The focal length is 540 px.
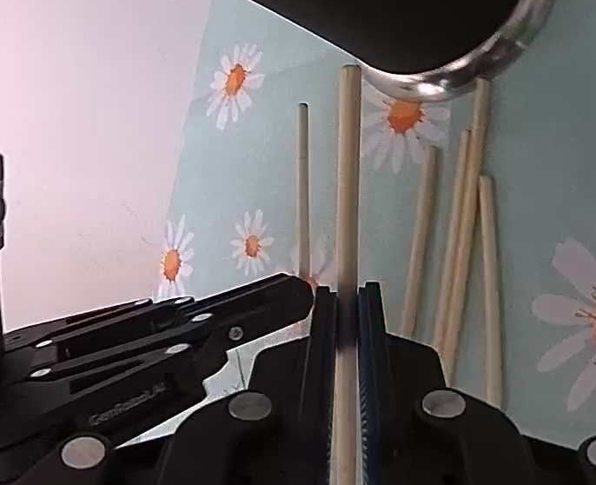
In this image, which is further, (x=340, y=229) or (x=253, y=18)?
(x=253, y=18)

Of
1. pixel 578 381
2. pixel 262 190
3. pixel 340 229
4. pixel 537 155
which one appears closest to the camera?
pixel 340 229

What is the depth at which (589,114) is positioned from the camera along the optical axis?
0.558ft

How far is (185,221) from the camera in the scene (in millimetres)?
365

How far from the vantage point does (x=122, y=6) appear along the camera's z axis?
55.31 inches

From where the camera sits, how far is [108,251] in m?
1.480

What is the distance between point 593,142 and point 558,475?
138 mm

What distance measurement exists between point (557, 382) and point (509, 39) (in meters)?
0.135

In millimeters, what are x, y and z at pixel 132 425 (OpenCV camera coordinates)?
(-49, 54, 145)

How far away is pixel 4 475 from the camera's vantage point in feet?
0.424

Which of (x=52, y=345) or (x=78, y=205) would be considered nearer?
(x=52, y=345)

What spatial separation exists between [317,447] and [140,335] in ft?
0.540

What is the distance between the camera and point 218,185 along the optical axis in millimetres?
340

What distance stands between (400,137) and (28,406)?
0.187m

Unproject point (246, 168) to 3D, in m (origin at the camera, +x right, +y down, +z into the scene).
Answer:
(-0.031, -0.044, 0.320)

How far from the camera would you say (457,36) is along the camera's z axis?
191mm

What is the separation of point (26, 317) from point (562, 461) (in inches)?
59.35

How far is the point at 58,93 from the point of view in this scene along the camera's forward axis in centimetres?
132.7

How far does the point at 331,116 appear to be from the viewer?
271 mm

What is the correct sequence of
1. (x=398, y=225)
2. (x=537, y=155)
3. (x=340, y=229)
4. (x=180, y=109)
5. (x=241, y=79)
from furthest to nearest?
1. (x=180, y=109)
2. (x=241, y=79)
3. (x=398, y=225)
4. (x=537, y=155)
5. (x=340, y=229)

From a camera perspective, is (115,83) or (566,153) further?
(115,83)

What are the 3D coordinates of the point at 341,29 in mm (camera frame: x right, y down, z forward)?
(16, -80, 190)

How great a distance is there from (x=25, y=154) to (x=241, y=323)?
4.345 feet
